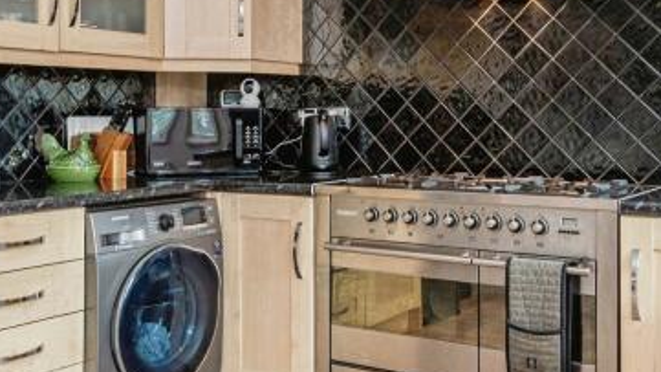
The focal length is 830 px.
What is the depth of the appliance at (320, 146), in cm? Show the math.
Opposite edges: (320, 108), (320, 176)
Physical span: about 26.5 cm
Apparent span = 176 - 108 = 68 px
Depth = focal length * physical span / apparent span = 830 * 26.5 / 68 = 323.5 cm
